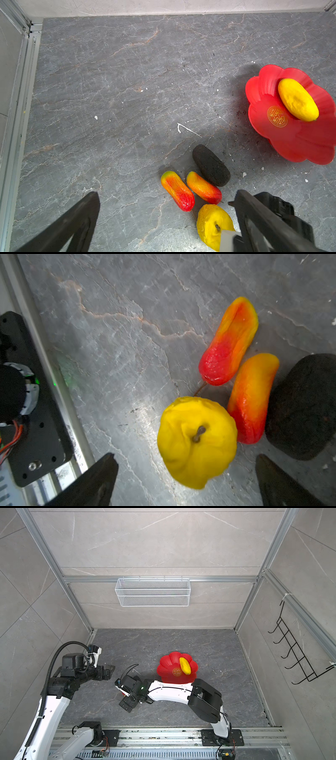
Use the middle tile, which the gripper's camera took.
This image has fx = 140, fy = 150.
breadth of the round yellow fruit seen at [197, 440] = 0.06 m
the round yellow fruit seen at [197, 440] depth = 0.10 m
